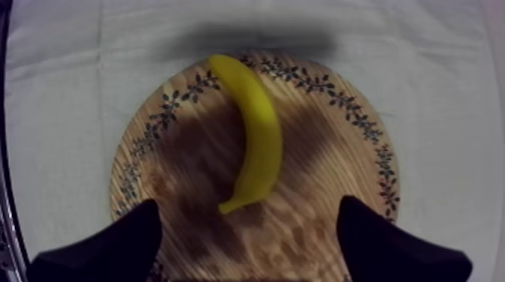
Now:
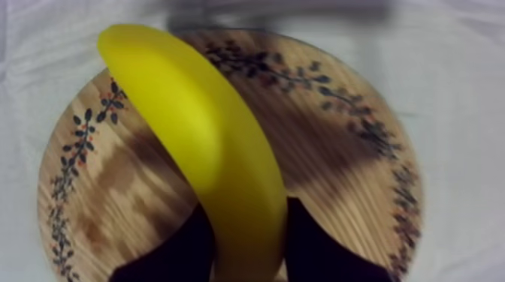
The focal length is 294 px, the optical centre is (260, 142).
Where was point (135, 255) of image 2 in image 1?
[191, 205]
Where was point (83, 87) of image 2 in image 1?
[174, 75]
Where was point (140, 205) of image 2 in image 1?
[203, 165]
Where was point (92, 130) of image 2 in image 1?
[177, 106]
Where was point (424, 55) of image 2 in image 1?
[394, 75]
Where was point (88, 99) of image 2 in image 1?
[177, 83]
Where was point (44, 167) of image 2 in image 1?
[129, 131]
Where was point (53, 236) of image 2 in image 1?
[122, 188]
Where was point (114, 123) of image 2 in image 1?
[195, 102]
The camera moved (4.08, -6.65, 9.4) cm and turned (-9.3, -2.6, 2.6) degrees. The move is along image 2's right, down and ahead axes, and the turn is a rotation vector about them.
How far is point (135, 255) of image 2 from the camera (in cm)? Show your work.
In image 1: (191, 205)
Lens distortion: too large to triangulate
Estimated depth ≈ 19.6 cm
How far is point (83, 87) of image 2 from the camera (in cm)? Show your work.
In image 1: (174, 75)
Lens distortion: too large to triangulate
Estimated depth ≈ 16.2 cm
